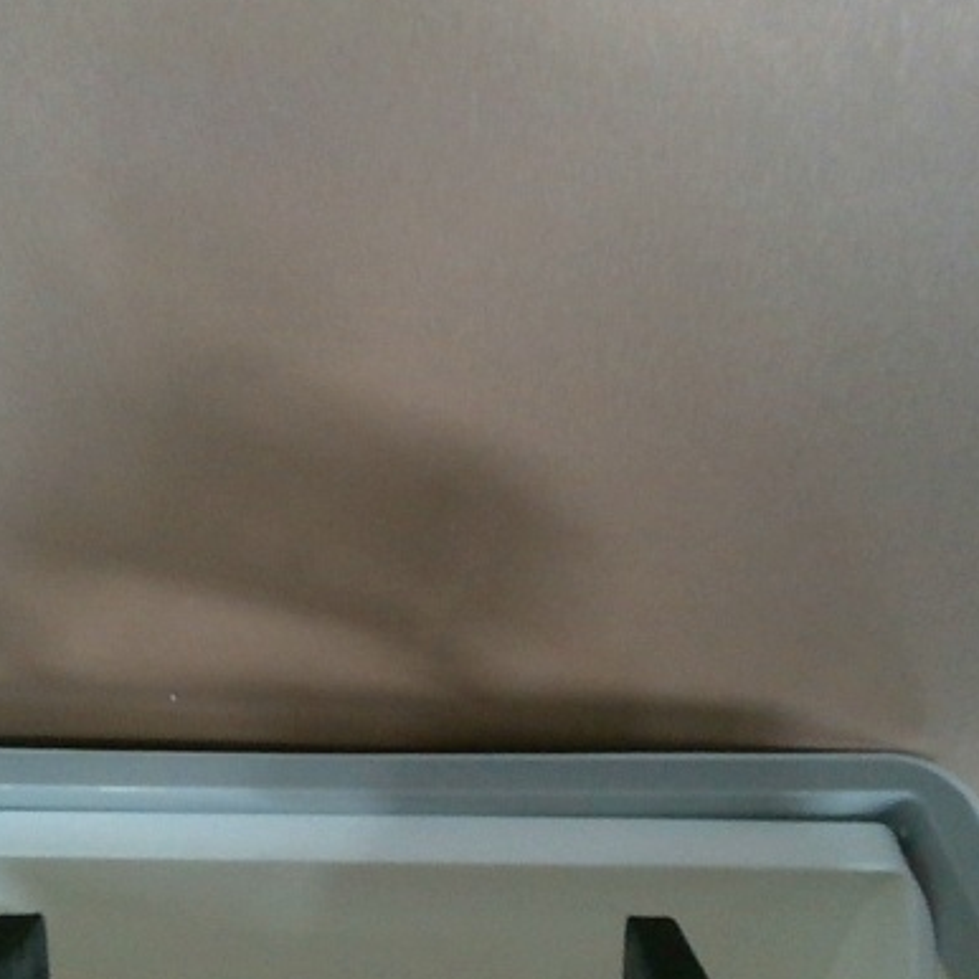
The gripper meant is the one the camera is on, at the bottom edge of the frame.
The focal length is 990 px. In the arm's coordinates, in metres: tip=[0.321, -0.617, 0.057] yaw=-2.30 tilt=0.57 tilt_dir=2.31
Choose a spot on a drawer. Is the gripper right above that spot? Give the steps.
Drawer: at (343, 784)
Going straight down, the gripper lands at: (370, 687)
Gap right in the image: about -0.007 m
Gap up in the image: about -0.018 m
Image right, in the arm's axes = (cos(yaw), sin(yaw)) = (cos(-2.30), sin(-2.30)) = (-0.666, -0.746)
Image up, in the arm's axes = (-sin(yaw), cos(yaw)) = (0.746, -0.666)
Move = gap right * image right + gap up * image up = -0.007 * (-0.666, -0.746) + (-0.018) * (0.746, -0.666) = (-0.009, 0.017) m
Target = tip + move = (0.321, -0.617) + (-0.009, 0.017) = (0.312, -0.600) m
Distance to move = sqrt((-0.009)^2 + 0.017^2) = 0.019 m
Lined up (within 0.02 m)? 0.019 < 0.02, so yes
